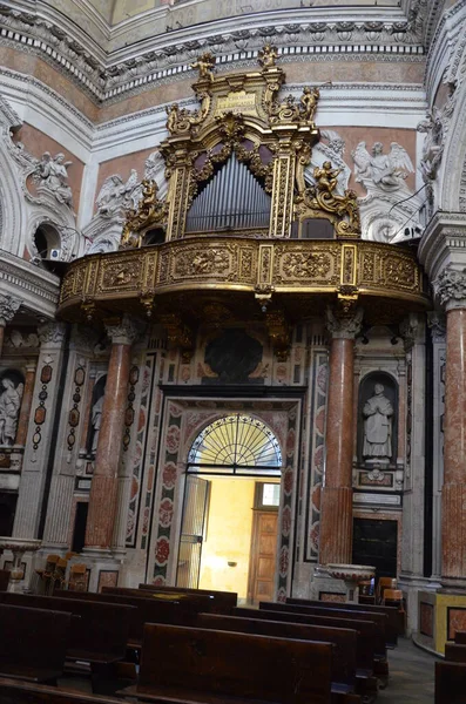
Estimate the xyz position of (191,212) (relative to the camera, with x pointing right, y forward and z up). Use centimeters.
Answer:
(-89, 1587, 300)

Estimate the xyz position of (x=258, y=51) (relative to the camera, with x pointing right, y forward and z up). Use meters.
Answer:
(0.58, 16.47, 6.74)

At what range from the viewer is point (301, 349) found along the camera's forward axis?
14992 mm

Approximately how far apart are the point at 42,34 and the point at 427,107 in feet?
28.1

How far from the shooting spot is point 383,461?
45.8ft

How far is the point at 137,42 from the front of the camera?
17859 millimetres

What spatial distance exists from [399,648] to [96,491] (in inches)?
257

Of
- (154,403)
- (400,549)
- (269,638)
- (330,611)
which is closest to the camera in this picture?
(269,638)

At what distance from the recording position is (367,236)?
14617 millimetres

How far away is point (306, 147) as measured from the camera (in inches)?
608

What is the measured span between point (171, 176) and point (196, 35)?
3633 mm

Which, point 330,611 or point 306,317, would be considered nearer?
point 330,611

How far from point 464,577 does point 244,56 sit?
12.1 m

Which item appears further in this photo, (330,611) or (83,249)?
(83,249)

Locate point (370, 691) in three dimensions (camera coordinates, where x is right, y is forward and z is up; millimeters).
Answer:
(1113, 5961, -2754)

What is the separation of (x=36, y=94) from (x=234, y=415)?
27.2 ft

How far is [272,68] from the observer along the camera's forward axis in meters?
16.0

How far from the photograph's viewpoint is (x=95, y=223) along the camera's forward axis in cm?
1706

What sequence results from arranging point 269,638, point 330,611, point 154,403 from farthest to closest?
point 154,403, point 330,611, point 269,638

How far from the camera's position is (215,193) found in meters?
15.8

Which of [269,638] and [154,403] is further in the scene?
[154,403]

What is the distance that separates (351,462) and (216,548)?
7.08 metres

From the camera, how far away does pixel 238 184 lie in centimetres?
1560
